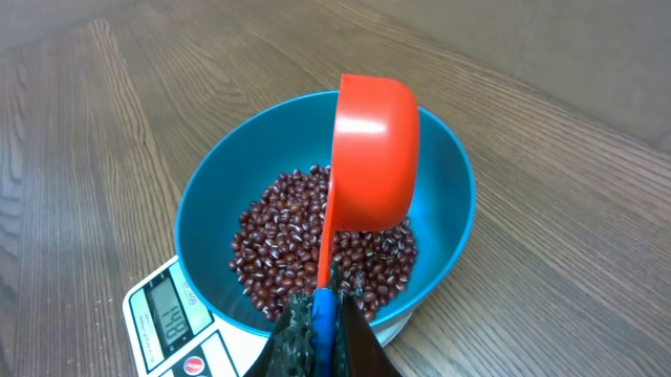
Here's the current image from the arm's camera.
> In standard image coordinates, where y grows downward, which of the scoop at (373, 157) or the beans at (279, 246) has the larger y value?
The beans
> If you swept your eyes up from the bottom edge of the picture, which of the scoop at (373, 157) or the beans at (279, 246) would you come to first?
The beans
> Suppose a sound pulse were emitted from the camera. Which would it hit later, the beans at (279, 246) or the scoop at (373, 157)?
The beans
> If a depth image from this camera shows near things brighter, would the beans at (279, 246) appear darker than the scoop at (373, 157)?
Yes
